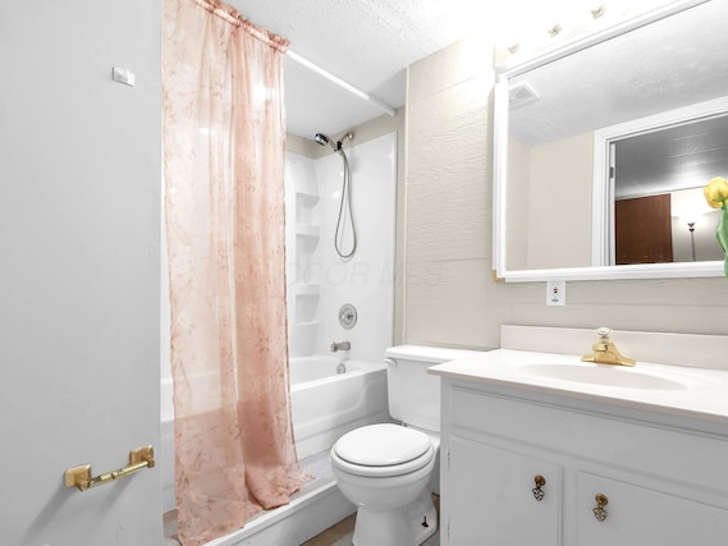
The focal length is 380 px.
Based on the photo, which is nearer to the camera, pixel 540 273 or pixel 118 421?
pixel 118 421

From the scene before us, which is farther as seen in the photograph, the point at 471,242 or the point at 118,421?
the point at 471,242

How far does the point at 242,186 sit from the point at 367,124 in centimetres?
149

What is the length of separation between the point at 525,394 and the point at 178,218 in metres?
1.34

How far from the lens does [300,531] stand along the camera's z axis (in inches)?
64.5

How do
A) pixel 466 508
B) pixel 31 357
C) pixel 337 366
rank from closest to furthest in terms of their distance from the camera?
pixel 31 357
pixel 466 508
pixel 337 366

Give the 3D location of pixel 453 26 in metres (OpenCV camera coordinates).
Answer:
(0.42, -1.17, 1.82)

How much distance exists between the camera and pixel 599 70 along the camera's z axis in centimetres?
152

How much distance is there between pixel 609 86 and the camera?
4.90 feet

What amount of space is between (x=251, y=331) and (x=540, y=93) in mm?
1632

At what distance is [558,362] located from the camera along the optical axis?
138 centimetres

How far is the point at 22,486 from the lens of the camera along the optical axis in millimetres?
734

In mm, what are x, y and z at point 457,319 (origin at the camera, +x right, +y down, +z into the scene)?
(459, 227, 1892)

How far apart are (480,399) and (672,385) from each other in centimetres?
56

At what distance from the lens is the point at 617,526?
938 mm

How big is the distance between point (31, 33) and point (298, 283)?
2455 mm

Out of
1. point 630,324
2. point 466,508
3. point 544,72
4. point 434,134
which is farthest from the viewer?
point 434,134

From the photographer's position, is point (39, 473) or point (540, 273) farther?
point (540, 273)

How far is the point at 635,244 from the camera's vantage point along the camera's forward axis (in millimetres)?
1399

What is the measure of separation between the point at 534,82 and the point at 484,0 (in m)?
0.41

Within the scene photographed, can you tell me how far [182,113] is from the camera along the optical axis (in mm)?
1475

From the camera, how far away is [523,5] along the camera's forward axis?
167cm

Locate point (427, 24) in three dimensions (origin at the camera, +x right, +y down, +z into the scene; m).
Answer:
(0.30, -1.17, 1.81)
